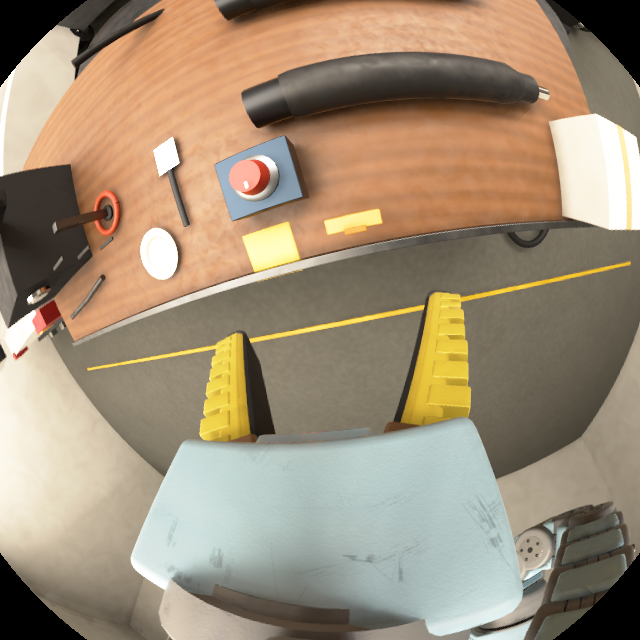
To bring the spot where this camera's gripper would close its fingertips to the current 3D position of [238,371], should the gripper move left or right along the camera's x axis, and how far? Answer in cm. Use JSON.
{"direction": "left", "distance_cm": 4.7}

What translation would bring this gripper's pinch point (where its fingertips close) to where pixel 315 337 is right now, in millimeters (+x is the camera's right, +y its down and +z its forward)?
(-40, 111, 1461)

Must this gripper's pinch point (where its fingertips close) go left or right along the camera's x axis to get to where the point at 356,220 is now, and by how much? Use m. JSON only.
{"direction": "right", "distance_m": 0.047}

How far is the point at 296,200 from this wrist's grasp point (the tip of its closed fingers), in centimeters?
35.2

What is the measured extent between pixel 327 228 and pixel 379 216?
0.09 m

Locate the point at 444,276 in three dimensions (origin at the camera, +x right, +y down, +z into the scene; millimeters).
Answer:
(765, -267, 1314)

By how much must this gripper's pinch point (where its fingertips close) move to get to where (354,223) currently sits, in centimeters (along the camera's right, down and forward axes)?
(4.4, -15.8, 21.0)

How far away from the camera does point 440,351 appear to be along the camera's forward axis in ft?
0.25

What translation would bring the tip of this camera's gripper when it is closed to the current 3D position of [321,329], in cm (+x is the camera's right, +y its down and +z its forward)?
(0.0, 5.5, 142.7)

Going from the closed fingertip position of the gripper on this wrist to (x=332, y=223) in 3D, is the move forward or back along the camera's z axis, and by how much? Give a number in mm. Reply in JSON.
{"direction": "forward", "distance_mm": 213}

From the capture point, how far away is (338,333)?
157.0 cm

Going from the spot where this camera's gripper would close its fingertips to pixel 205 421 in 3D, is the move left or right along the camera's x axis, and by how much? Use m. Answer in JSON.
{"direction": "left", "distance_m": 0.052}

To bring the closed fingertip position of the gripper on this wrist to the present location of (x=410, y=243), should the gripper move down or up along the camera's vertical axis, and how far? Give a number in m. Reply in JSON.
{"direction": "up", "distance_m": 0.161}

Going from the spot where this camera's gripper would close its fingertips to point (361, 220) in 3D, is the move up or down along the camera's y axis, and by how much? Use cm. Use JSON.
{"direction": "up", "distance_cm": 16.2}

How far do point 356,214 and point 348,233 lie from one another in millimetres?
33

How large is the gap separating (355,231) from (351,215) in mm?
26

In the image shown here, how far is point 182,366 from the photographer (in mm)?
1886

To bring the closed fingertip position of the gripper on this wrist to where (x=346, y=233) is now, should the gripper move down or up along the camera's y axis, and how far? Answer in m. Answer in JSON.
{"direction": "up", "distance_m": 0.142}

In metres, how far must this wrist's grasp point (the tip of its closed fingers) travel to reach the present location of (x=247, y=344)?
0.05

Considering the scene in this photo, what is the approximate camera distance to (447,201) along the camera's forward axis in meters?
0.41
